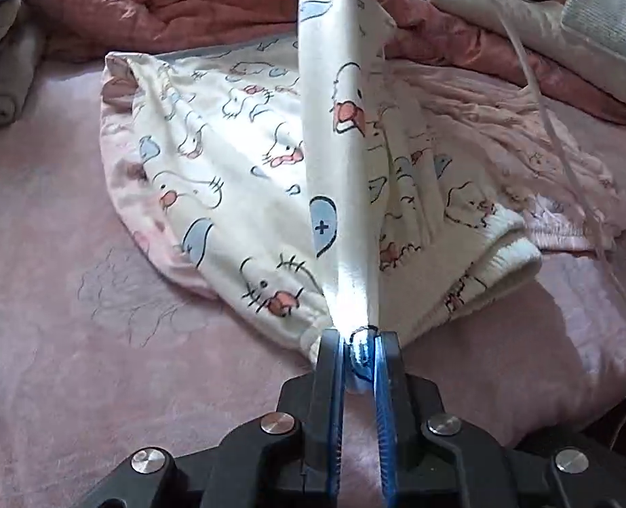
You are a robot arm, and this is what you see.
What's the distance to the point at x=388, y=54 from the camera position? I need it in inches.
20.9 inches.

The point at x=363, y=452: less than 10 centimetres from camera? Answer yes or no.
No.

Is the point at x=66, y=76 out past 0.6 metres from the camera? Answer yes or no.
No.

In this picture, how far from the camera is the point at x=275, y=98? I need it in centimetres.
29.5 centimetres.

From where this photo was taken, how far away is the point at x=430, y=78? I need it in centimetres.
43.4 centimetres.

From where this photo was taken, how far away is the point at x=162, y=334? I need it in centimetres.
16.7 centimetres.

